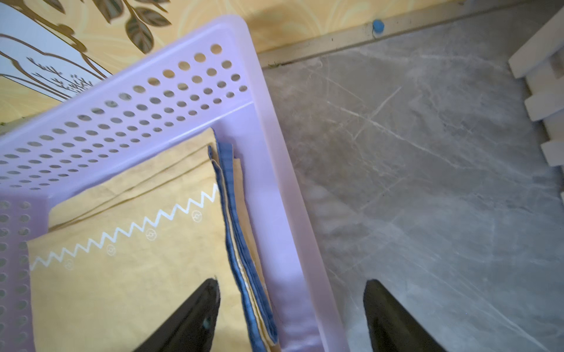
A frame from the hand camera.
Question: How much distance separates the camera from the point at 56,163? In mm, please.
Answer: Close to 218 mm.

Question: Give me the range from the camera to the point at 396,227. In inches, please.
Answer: 7 in.

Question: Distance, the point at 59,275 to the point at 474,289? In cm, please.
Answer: Somewhere around 38 cm.

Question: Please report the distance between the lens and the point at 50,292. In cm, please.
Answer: That's 20 cm.

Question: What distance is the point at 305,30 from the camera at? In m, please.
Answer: 0.23 m or so.

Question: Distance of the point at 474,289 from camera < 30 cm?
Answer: Yes

